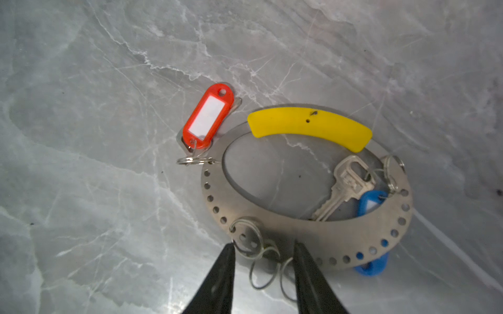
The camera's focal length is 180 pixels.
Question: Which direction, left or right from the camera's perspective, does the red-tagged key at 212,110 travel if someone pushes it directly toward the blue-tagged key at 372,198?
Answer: right

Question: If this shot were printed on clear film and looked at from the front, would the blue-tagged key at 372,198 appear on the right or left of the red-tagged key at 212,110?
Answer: right

